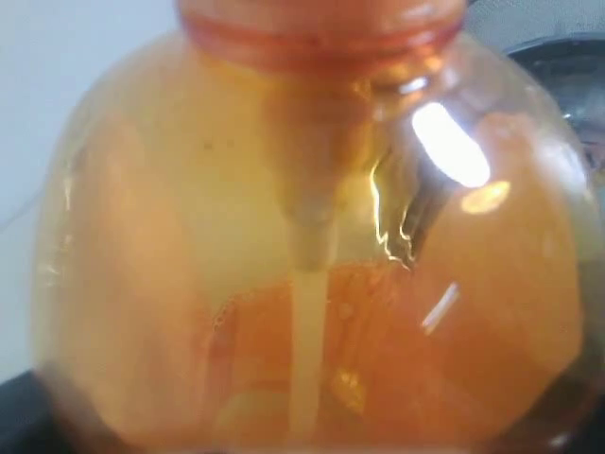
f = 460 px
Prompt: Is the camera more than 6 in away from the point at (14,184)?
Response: yes

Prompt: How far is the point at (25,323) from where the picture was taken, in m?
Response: 0.357 m

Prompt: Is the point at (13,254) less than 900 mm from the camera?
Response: yes

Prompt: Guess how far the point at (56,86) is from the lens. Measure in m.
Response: 0.357 m

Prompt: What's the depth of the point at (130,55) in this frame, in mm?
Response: 373 mm

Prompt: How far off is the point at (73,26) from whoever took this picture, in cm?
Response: 33.4 cm

